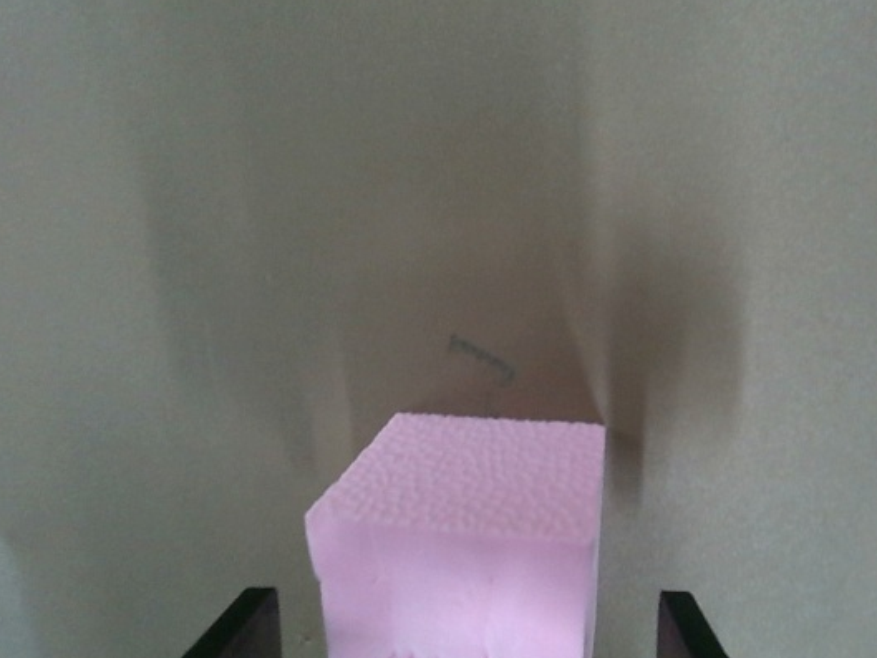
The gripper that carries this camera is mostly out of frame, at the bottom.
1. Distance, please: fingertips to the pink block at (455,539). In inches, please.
2.0
